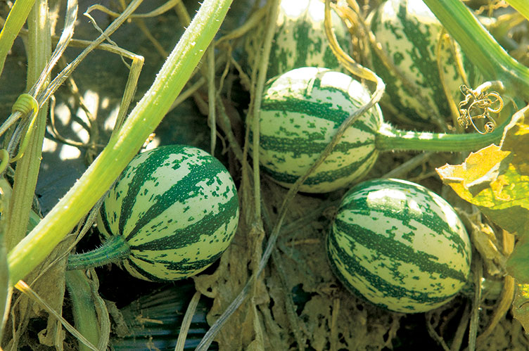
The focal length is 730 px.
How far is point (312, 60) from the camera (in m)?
0.674
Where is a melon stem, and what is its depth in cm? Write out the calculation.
Location: (434, 140)
Edges: (375, 140), (500, 140)
Apparent span = 500 - 375 = 125 px
Real span ≈ 10.3 cm
Depth = focal length * real span / apparent span = 730 * 10.3 / 125 = 60.2 cm
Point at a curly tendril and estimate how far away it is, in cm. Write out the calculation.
Location: (26, 110)
Edges: (19, 159), (28, 93)
Apparent span = sqrt((28 - 19)^2 + (159 - 93)^2) = 67 px
Real span ≈ 4.4 cm
Depth = focal length * real span / apparent span = 730 * 4.4 / 67 = 47.9 cm
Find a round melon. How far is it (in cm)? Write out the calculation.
Location: (398, 245)
Edges: (338, 210), (464, 283)
Apparent span = sqrt((464 - 338)^2 + (283 - 210)^2) = 146 px
Real span ≈ 11.6 cm
Depth = focal length * real span / apparent span = 730 * 11.6 / 146 = 58.0 cm
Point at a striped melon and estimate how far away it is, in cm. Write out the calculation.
Location: (170, 212)
Edges: (69, 264), (225, 169)
Apparent span = sqrt((225 - 69)^2 + (264 - 169)^2) = 183 px
Real span ≈ 13.8 cm
Depth = focal length * real span / apparent span = 730 * 13.8 / 183 = 55.0 cm
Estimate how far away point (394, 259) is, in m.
0.563
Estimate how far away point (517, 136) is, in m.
0.472
